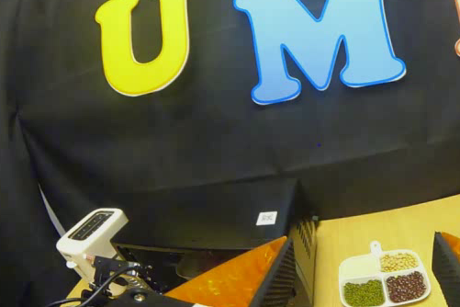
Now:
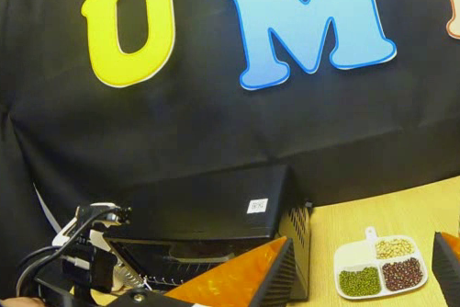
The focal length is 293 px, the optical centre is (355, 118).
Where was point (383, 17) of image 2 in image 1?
[393, 36]
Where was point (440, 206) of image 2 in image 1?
[444, 222]
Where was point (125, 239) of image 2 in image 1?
[132, 245]
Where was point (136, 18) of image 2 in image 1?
[150, 28]
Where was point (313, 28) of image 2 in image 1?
[325, 46]
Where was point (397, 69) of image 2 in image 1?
[406, 87]
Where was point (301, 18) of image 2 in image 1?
[313, 35]
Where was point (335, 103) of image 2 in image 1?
[344, 119]
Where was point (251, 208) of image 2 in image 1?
[260, 220]
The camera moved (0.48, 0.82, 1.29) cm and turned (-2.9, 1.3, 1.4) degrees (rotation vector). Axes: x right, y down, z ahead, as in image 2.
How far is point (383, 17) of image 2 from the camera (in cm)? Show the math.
Match in image 1: (393, 36)
Lens distortion: too large to triangulate
Estimated depth ≈ 54.7 cm
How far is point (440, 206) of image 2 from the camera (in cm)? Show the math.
Match in image 1: (444, 222)
Lens distortion: too large to triangulate
Estimated depth ≈ 60.8 cm
